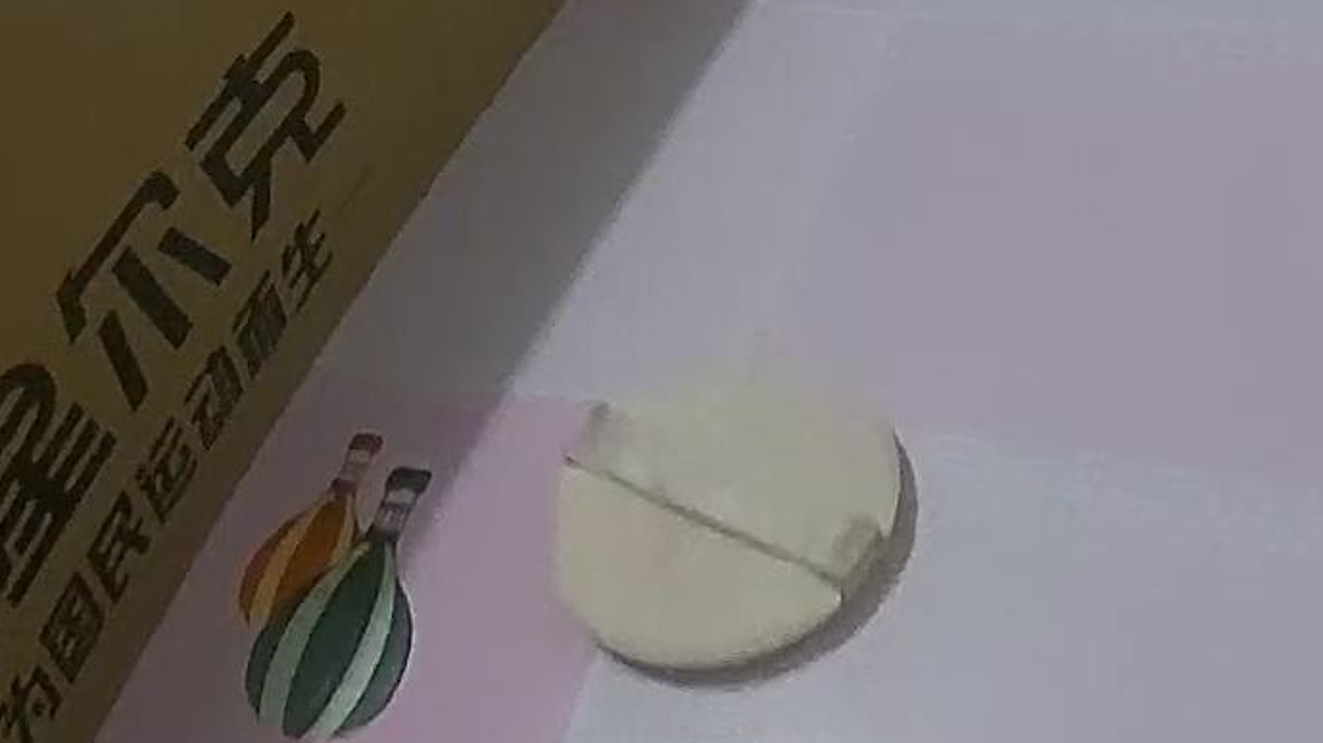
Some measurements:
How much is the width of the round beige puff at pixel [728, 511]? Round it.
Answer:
Approximately 5 centimetres
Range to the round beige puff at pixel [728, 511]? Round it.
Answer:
Approximately 20 centimetres
